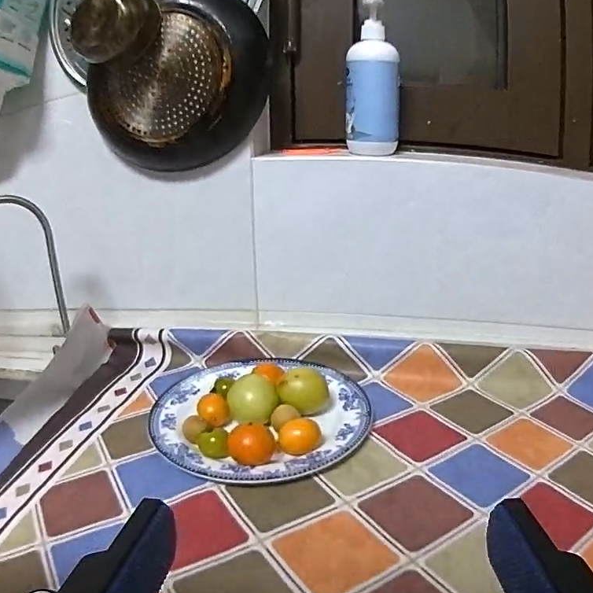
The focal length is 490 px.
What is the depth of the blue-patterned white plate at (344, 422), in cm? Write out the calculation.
Actual span ≈ 21.4 cm
Opposite edges: (148, 428), (371, 415)
Span in pixels = √((371 − 148)² + (428 − 415)²) = 223 px
Distance from the camera = focal length × actual span ÷ span in pixels = 490 × 21.4 ÷ 223 = 47.0 cm
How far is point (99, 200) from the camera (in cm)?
53.5
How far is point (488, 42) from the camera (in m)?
0.47
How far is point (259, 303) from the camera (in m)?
0.58
